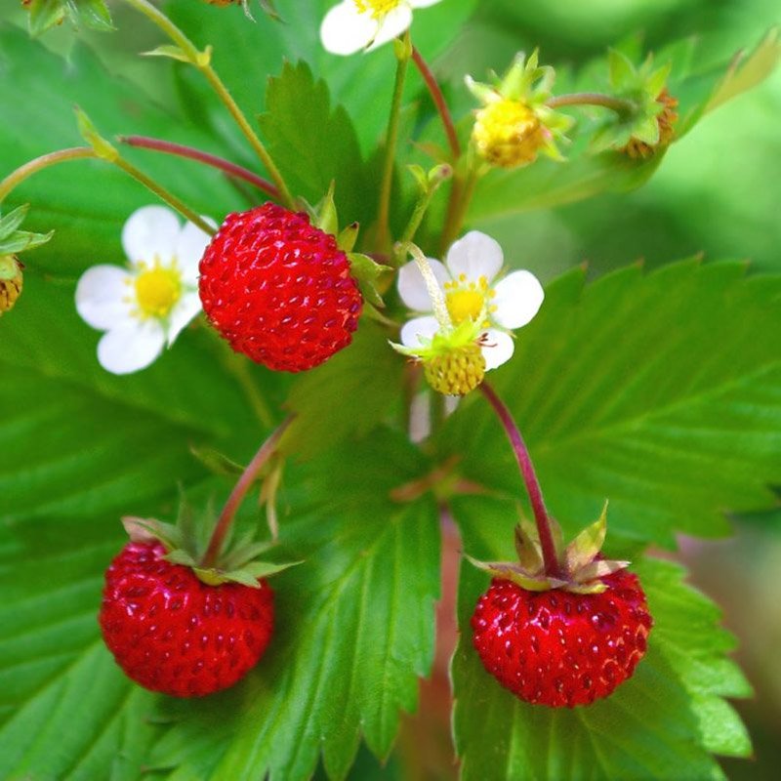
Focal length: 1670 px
3D distance between the ripe strawberry fruit @ (181, 624) and the red stem @ (527, 478) ... 1 inch
the strawberry calyx @ (196, 546) distance to camera ... 5 inches
the red strawberry @ (561, 638) camera distance ... 5 inches
